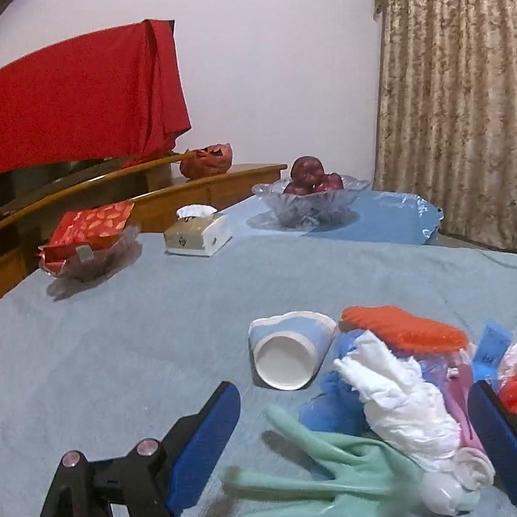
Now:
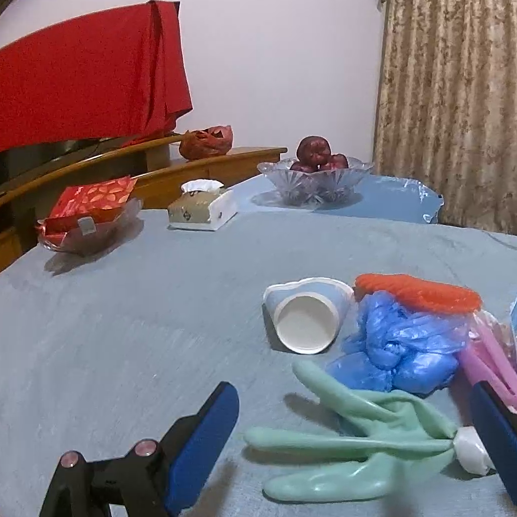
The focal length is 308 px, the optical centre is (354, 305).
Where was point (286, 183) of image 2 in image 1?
[281, 205]
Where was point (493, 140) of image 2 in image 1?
[494, 148]
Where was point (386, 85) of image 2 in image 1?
[386, 96]
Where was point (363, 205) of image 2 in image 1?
[359, 224]
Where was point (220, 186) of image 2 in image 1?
[214, 211]
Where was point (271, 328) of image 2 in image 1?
[253, 364]
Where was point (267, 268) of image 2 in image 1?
[257, 298]
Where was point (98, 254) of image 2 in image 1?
[98, 280]
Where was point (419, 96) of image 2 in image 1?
[418, 106]
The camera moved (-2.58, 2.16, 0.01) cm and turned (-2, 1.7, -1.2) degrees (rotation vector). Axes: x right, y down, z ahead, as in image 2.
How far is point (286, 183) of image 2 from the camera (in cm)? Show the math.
Match in image 1: (281, 205)
Lens distortion: too large to triangulate
Estimated depth ≈ 60.6 cm
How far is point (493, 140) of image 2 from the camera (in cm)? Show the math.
Match in image 1: (494, 148)
Lens distortion: too large to triangulate
Estimated depth ≈ 176.9 cm
